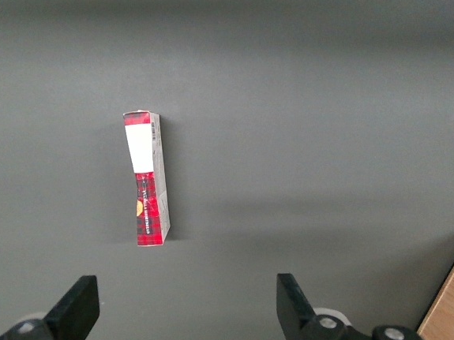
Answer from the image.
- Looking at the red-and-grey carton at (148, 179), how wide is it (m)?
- 0.049 m
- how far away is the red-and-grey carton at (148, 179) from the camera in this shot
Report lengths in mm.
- 469 mm
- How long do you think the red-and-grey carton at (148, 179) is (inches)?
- 8.5 in
